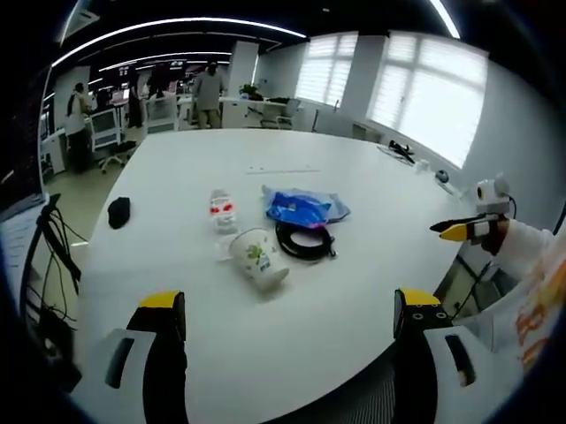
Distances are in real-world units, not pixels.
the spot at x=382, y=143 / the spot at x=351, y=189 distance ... 2418 mm
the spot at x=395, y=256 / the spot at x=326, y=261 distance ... 191 mm
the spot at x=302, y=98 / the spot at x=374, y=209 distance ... 4468 mm
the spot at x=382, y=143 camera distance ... 2488 mm
